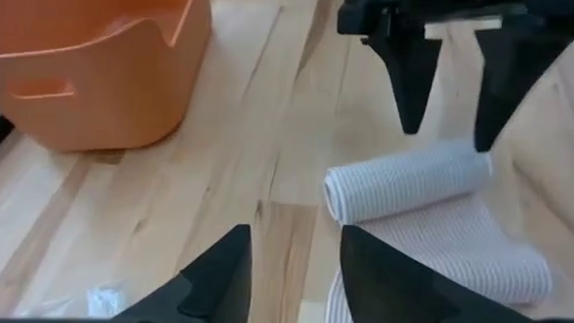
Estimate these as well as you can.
Prompt: How far back from the lens is the point at column 349, row 268? I need it in meters. Just the number.
Response: 0.095

Prompt: For this image, determine the depth of the point at column 271, row 110. I need it in meters. Just the number.
Response: 0.360

Prompt: Straight-line distance, the point at column 561, row 241 to the point at column 529, row 158? I need it in meters. Just the number.
Response: 0.071

Prompt: what depth is the point at column 529, row 158 at
I need it in meters. Just the number.
Response: 0.295

Prompt: Could you estimate how far the point at column 561, row 241 is from the camera? I need it in meters. Just the number.
Response: 0.250

